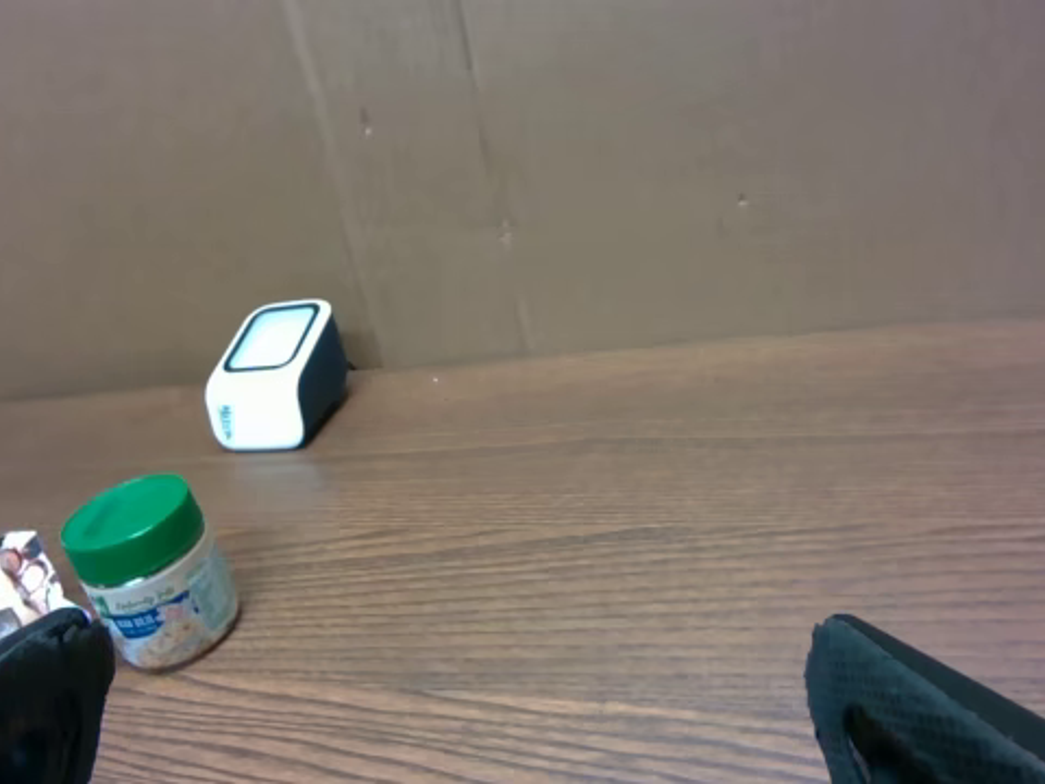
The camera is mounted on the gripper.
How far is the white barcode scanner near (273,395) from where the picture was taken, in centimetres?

56.1 centimetres

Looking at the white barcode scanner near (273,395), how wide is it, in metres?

0.120 metres

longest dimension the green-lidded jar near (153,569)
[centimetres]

10.0 centimetres

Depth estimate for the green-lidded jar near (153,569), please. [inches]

13.7 inches

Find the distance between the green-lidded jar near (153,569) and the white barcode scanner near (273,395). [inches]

9.0 inches

